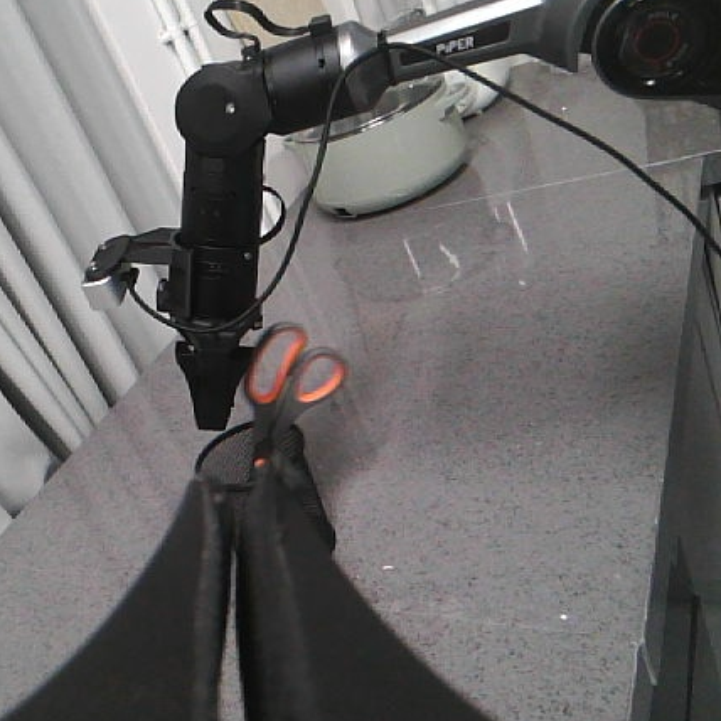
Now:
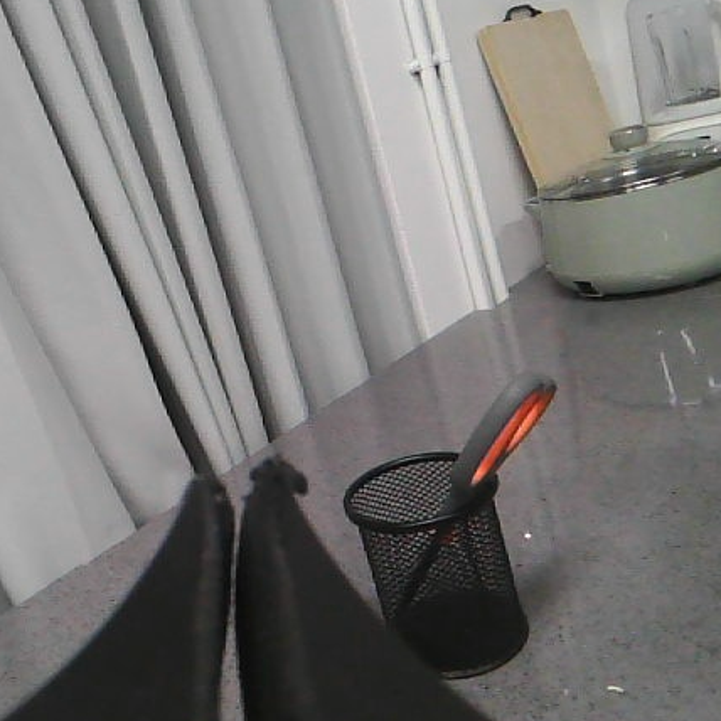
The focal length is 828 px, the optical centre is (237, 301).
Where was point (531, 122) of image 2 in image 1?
hidden
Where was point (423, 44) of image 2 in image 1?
[171, 16]
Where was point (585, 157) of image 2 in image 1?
hidden
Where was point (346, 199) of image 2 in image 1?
[130, 174]
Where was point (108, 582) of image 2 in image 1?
[2, 573]
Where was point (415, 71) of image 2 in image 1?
[168, 41]
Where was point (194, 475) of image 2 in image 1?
[50, 455]
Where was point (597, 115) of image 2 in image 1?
hidden
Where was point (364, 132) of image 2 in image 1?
[134, 108]
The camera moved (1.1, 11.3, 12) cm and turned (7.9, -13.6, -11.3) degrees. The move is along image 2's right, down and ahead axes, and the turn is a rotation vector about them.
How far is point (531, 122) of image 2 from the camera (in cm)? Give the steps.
In image 1: hidden, so can't triangulate
Depth by eye ≈ 126.1 cm
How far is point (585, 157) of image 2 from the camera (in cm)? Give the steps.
In image 1: hidden, so can't triangulate
Depth by eye ≈ 134.2 cm
